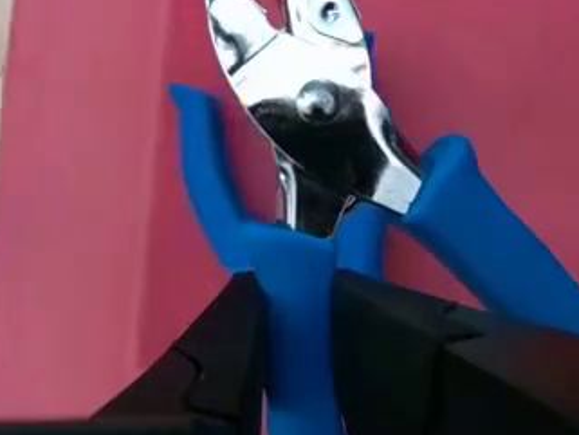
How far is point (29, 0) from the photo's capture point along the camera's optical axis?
214mm

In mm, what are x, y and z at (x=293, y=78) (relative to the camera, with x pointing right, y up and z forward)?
(0, 27, 112)

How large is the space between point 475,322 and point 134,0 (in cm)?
17.8

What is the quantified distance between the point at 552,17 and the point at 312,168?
104 mm

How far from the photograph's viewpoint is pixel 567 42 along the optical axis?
0.171 metres

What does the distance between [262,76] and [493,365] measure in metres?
0.074

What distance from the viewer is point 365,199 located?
113mm

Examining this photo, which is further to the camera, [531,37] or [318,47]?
[531,37]

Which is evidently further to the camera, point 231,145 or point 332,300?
point 231,145

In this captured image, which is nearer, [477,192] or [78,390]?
[477,192]

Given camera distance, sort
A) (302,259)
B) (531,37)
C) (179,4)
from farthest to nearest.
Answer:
(179,4) → (531,37) → (302,259)

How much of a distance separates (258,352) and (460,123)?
0.118 meters

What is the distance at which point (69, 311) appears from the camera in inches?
8.04

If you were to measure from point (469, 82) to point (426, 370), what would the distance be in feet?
0.426

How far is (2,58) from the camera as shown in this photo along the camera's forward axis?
21.5cm

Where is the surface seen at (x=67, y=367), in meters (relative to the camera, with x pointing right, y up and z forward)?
(-0.079, -0.053, 0.203)

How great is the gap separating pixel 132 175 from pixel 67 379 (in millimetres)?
76

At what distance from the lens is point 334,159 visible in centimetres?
11.2

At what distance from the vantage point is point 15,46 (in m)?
0.214

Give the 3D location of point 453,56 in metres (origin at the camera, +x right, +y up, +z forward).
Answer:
(0.049, 0.048, 0.178)

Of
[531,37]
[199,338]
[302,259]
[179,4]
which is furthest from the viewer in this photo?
[179,4]

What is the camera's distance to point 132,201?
202 millimetres

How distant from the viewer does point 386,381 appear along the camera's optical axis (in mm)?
74
